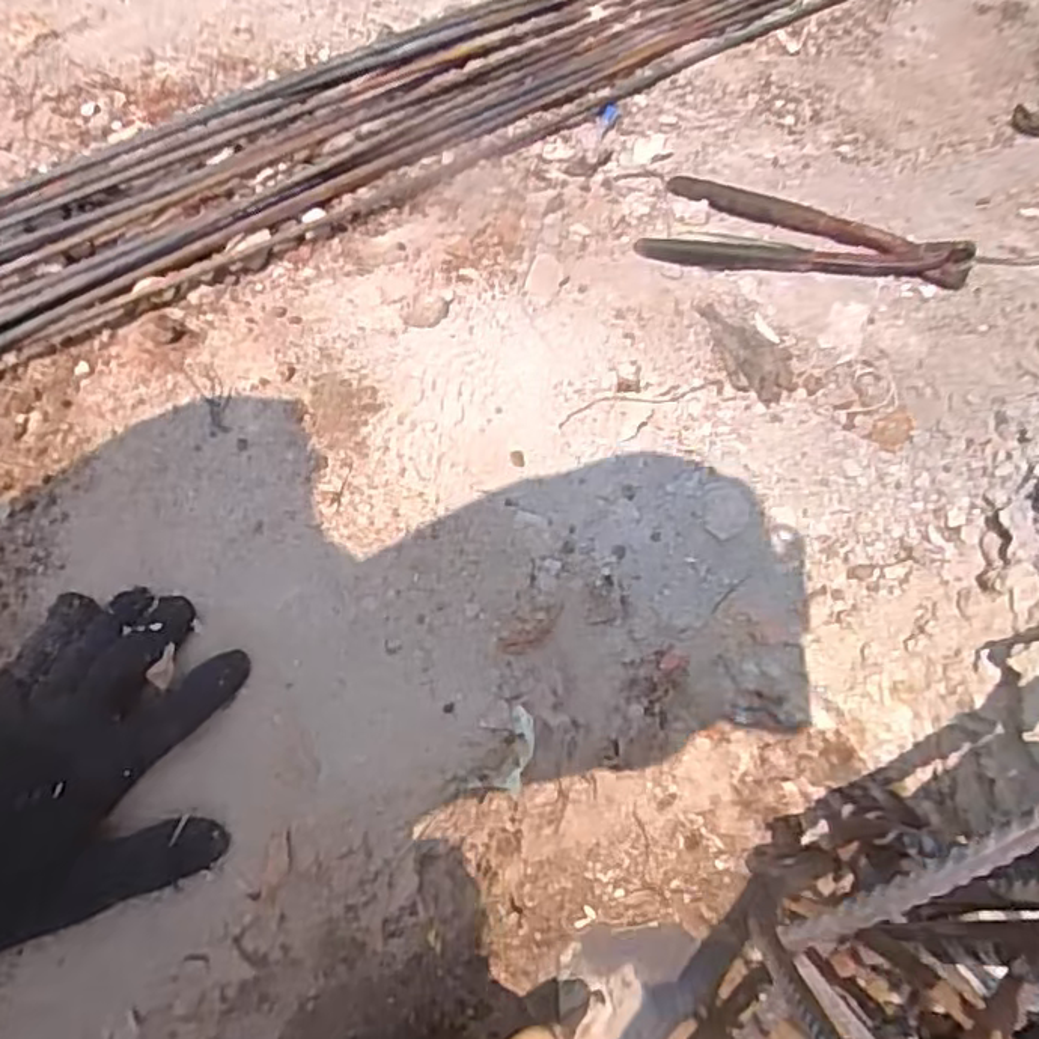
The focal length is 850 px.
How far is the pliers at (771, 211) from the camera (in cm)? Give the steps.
Edges: (667, 191), (976, 252)
Physical size across the line of sight ~ 22.8 cm
Apparent size = sqrt((976 - 667)**2 + (252 - 191)**2) = 315 px
Depth = focal length * physical size / apparent size = 850 * 22.8 / 315 = 61.5 cm
